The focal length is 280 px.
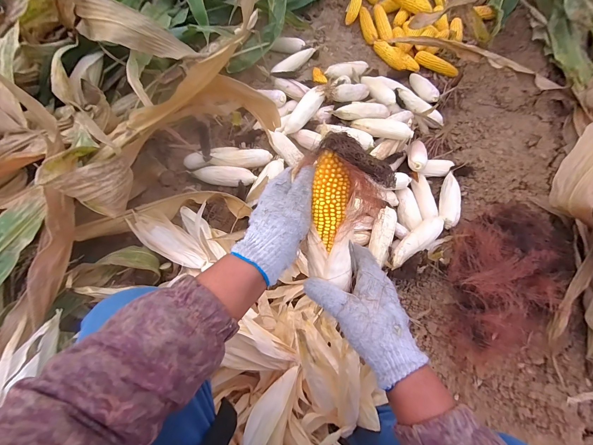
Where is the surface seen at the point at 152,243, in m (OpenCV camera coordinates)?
(-0.362, 0.052, 0.702)

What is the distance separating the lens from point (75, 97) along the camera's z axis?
2.565 feet

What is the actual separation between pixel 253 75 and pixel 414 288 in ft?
3.25

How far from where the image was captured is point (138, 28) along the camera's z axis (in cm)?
61.8

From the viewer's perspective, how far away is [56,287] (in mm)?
528

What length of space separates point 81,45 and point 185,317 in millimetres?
865

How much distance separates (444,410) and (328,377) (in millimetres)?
256

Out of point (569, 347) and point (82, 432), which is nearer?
point (82, 432)

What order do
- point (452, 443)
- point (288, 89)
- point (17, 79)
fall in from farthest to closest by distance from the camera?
point (288, 89)
point (17, 79)
point (452, 443)

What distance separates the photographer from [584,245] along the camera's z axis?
686 millimetres

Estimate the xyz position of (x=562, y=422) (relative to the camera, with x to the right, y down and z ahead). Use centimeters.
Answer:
(54.6, 41.1, 57.3)

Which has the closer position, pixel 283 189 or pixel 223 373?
pixel 283 189

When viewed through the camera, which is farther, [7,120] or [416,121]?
[416,121]

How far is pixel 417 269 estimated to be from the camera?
0.77 metres

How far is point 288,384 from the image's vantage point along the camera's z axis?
1.672 ft

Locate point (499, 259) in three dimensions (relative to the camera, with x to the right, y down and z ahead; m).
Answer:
(0.515, 0.094, 0.708)

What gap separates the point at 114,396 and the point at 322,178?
27.5cm

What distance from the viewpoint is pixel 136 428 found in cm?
23.1

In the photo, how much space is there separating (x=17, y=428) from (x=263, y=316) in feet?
1.78

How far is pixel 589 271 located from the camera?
61.9cm

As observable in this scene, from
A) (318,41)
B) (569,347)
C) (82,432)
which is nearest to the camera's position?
(82,432)

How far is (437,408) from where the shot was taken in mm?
268

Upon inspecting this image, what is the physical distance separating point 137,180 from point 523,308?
106.3cm
